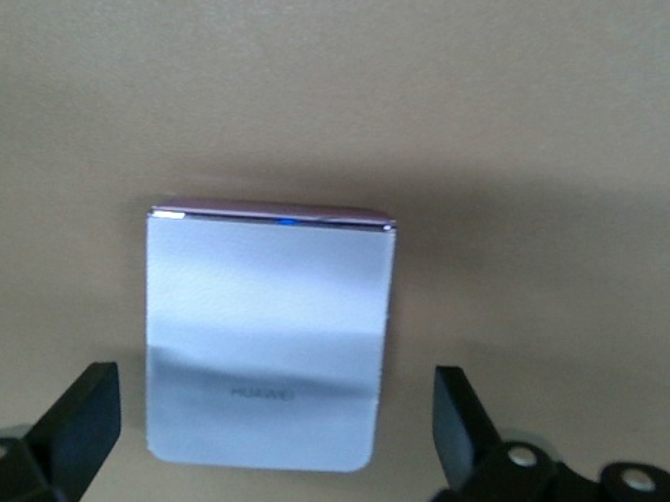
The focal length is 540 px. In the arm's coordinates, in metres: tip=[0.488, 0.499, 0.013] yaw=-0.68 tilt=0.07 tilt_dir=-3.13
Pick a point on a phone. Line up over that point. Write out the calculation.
Phone: at (269, 335)
Where the gripper would land: (282, 379)
Gap right in the picture: about -0.004 m
Gap up in the picture: about 0.015 m
Picture right, in the arm's axes = (cos(yaw), sin(yaw)) = (cos(-0.68), sin(-0.68)) = (0.778, -0.629)
Picture up, in the arm's axes = (-sin(yaw), cos(yaw)) = (0.629, 0.778)
Move = gap right * picture right + gap up * picture up = -0.004 * (0.778, -0.629) + 0.015 * (0.629, 0.778) = (0.006, 0.014) m
Goal = tip + move = (0.488, 0.499) + (0.006, 0.014) = (0.494, 0.513) m
Distance to move = sqrt(0.006^2 + 0.014^2) = 0.015 m
Already lined up (within 0.02 m)? 0.015 < 0.02, so yes
